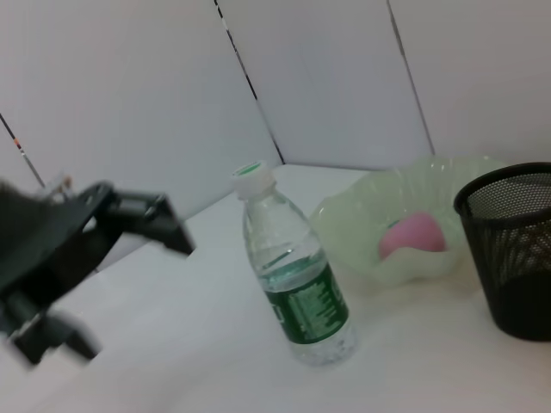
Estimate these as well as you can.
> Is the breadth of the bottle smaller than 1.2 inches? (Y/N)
N.
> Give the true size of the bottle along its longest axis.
7.0 inches.
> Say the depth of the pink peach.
19.1 inches.
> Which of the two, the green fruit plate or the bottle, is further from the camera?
The green fruit plate.
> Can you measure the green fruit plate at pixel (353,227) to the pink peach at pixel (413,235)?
4.5 inches.
